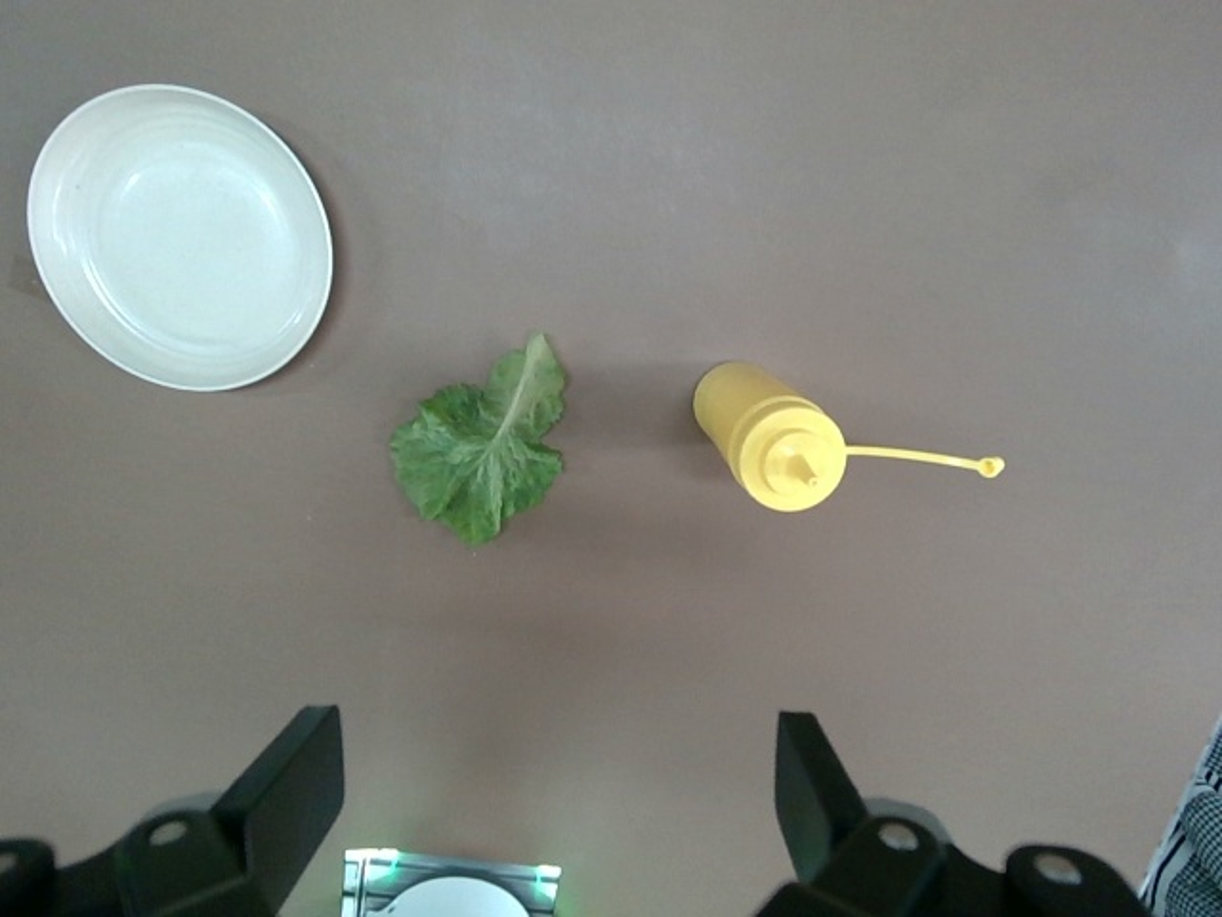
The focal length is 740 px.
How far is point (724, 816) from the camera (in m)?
0.683
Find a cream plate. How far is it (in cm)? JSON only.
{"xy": [178, 234], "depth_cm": 51.3}
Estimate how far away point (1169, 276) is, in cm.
56.4
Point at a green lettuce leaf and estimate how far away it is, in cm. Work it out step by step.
Position in the image: (482, 446)
Edges: (407, 499), (563, 408)
Apparent span = √((563 - 407)² + (499 - 408)²) = 181 px
Physical span ≈ 14.1 cm
Distance = focal length · physical span / apparent span = 740 · 14.1 / 181 = 57.6 cm
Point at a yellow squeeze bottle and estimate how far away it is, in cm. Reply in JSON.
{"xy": [764, 436], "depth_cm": 40.9}
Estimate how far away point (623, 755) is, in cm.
65.9
